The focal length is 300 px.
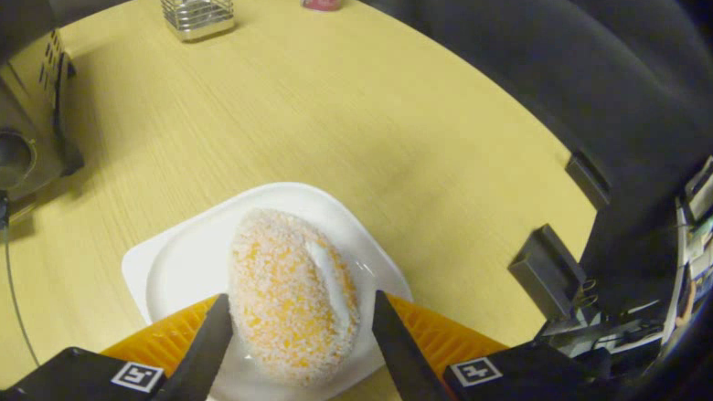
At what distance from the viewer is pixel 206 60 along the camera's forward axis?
0.248 metres

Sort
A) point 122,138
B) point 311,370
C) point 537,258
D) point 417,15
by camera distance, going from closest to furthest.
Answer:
point 311,370 < point 122,138 < point 537,258 < point 417,15

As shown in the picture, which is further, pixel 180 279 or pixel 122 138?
pixel 122 138

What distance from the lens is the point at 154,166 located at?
178 millimetres

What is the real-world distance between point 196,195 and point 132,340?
124 millimetres

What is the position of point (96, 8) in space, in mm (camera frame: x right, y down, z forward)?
(-460, -413, 271)

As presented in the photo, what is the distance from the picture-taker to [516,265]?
21.3 cm

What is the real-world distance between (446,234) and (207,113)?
0.219m

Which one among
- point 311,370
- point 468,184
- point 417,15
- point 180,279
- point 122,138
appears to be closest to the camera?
point 311,370

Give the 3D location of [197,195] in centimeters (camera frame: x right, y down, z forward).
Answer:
(-10.4, -0.3, 17.9)

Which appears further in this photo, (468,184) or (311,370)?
(468,184)

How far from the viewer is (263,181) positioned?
19.9 centimetres

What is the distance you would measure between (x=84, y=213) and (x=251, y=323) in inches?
6.11

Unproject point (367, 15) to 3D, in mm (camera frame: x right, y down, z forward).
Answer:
(32, -333, 392)

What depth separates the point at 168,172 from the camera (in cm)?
18.0

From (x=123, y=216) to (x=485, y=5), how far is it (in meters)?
0.686

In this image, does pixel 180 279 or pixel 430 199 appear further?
pixel 430 199

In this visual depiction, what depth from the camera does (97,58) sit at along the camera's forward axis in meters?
0.215

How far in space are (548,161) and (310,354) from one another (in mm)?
353

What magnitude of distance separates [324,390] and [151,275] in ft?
0.414

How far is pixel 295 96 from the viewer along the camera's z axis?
25.0cm

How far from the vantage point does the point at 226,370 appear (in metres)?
0.129

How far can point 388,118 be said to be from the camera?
266mm
